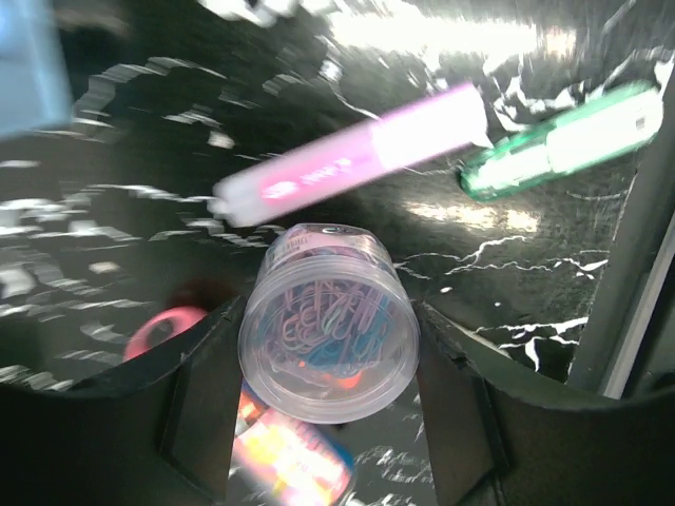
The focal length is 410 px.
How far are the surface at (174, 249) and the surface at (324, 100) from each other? They're about 4.0 in apart.
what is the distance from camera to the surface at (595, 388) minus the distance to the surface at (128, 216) It's 2.1 in farther away.
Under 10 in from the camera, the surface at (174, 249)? Yes
